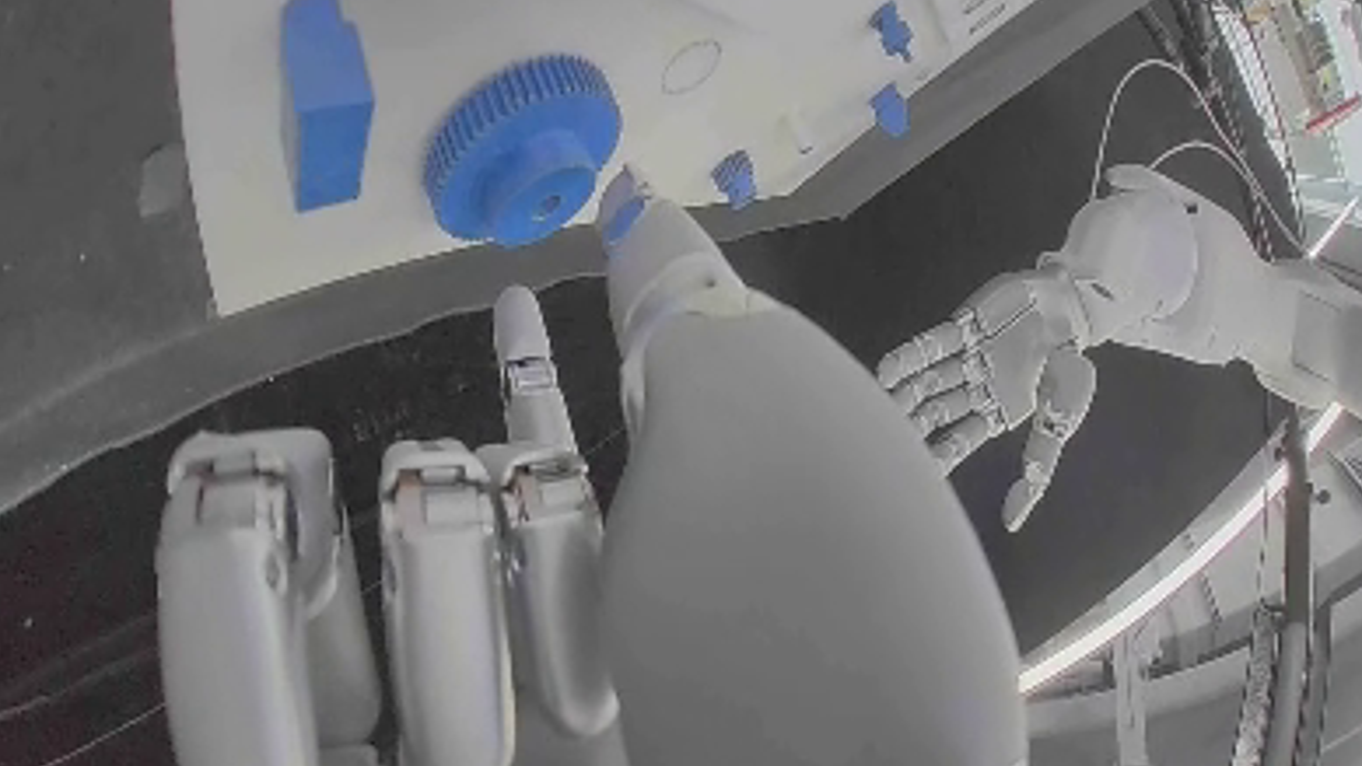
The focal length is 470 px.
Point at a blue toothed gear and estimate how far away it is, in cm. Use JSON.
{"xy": [519, 155], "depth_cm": 11.9}
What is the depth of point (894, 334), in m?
0.94
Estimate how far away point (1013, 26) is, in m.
0.26
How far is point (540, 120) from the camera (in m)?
0.12
